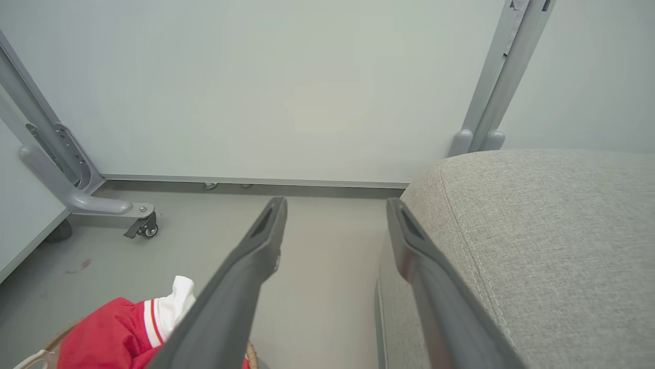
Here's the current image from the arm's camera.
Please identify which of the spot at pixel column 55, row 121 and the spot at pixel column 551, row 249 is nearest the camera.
spot at pixel column 551, row 249
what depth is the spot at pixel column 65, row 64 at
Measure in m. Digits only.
0.486
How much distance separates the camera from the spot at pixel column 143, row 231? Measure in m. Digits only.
0.589
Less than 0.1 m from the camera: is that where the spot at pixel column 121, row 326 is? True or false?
false
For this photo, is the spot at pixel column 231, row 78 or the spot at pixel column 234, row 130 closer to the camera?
spot at pixel column 231, row 78
